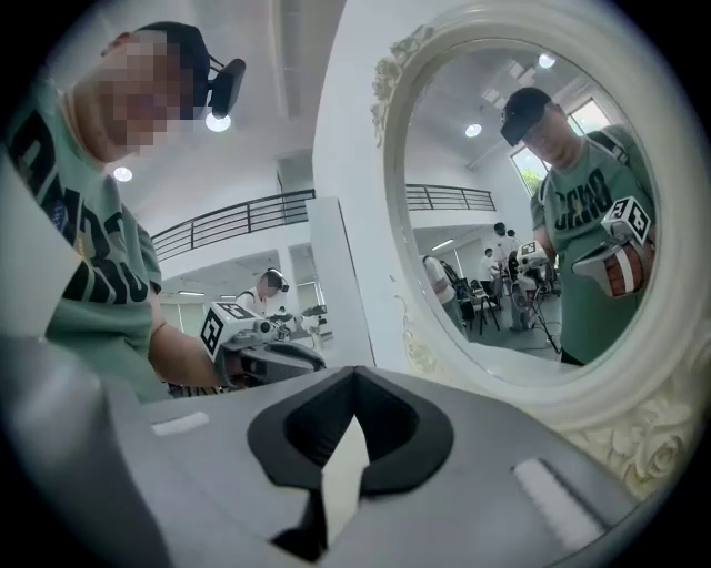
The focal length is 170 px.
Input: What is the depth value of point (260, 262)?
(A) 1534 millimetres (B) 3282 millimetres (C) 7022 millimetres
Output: (B)
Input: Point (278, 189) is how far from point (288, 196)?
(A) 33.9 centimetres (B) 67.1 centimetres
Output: (A)
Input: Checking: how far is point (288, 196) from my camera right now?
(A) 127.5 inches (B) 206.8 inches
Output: (A)
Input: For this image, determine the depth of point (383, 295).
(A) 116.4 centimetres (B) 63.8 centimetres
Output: (B)
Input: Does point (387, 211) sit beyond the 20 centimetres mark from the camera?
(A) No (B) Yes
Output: (B)
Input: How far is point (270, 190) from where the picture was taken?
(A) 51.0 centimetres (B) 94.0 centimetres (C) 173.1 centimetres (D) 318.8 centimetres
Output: (D)
